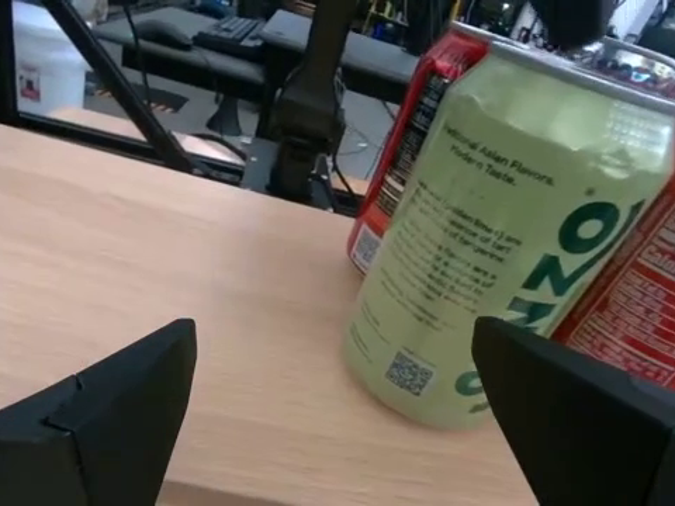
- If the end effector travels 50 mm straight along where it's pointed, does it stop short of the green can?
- no
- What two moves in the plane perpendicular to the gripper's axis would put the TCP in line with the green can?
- right by 51 mm; up by 14 mm
